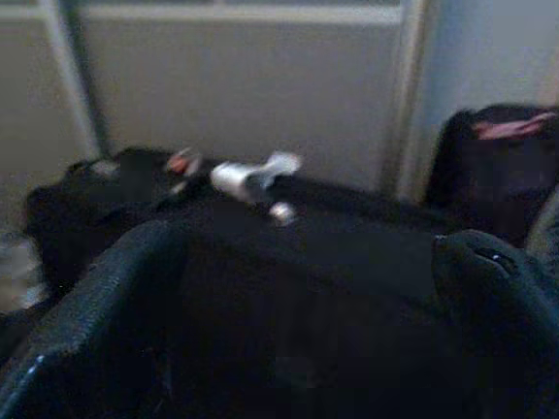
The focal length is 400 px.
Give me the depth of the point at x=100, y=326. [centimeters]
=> 6.1 centimeters
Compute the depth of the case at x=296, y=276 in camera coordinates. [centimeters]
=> 41.9 centimeters
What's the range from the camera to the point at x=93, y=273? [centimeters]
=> 7.3 centimeters
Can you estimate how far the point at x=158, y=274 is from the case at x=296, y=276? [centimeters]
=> 34.8 centimeters
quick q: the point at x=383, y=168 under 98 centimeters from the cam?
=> yes
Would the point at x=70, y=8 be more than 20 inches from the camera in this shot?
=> yes
